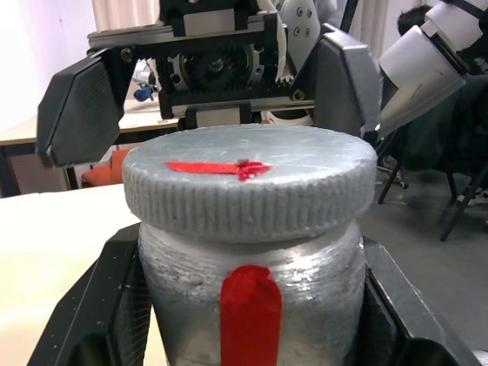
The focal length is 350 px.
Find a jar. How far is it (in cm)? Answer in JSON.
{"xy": [250, 331], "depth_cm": 6.0}
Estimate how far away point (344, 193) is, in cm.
5.6
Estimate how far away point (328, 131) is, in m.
0.077
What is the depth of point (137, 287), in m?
0.074
